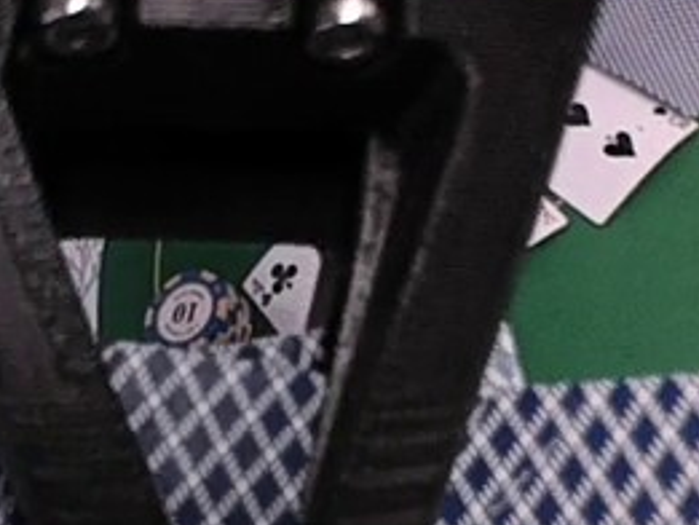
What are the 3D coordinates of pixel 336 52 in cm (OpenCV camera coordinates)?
(-0.1, -1.7, 7.3)

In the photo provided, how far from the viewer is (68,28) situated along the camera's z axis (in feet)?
0.21

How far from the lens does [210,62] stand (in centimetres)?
7.3

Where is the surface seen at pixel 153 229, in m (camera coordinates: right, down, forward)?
(-0.021, -0.004, 0.096)

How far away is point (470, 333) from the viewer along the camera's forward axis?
0.07m

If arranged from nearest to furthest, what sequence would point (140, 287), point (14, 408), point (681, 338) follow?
point (14, 408)
point (681, 338)
point (140, 287)

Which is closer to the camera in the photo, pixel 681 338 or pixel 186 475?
pixel 186 475

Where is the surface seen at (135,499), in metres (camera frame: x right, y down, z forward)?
(-0.016, 0.017, 0.064)

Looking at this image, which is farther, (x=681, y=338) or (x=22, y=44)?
(x=681, y=338)

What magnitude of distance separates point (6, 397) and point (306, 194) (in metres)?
0.04

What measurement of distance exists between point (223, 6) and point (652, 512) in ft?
0.18

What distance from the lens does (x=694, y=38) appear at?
1.202 ft

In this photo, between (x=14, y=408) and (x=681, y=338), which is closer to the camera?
(x=14, y=408)

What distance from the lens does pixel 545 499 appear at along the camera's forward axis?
0.07 meters

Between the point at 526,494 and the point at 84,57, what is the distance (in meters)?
0.05

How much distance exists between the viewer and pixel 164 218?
0.10m

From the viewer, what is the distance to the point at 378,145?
82 millimetres

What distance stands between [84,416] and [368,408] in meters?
0.02

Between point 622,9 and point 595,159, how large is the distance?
0.08 meters

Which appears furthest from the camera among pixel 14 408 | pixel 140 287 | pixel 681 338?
pixel 140 287

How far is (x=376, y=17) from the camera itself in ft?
0.24

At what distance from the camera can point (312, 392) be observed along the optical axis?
75 mm
